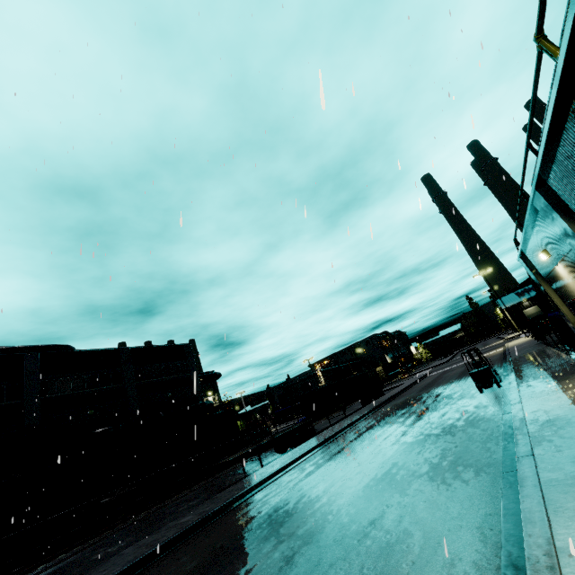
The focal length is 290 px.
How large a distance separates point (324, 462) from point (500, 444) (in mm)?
8578

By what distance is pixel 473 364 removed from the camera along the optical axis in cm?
1627

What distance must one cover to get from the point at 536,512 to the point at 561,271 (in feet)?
27.3

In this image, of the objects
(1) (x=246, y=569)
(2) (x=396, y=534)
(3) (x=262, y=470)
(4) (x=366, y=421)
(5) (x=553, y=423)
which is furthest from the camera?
(4) (x=366, y=421)

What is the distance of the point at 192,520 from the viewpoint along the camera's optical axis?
1183 centimetres

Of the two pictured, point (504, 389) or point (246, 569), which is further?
point (504, 389)

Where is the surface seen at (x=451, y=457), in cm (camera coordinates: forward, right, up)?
(836, 477, -495)

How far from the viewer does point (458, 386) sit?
832 inches

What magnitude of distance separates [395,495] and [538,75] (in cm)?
925

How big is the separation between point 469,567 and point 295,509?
21.1 ft

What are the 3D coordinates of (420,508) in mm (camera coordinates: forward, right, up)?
(6211, 2882, -4784)

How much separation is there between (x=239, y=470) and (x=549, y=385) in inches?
847

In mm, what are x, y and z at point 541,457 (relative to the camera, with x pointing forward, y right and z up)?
(5746, 5073, -3403)

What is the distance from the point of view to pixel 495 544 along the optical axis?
4.33 m

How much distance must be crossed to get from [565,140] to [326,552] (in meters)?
8.82

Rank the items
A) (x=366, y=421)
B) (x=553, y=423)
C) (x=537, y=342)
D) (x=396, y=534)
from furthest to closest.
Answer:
(x=537, y=342) → (x=366, y=421) → (x=553, y=423) → (x=396, y=534)

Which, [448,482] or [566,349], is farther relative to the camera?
[566,349]

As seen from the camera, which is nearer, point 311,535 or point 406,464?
point 311,535

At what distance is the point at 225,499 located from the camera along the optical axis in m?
13.2

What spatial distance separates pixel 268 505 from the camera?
10.8 meters

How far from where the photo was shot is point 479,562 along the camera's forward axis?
13.5 feet

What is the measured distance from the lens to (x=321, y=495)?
31.4ft

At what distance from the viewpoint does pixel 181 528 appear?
11.3 metres
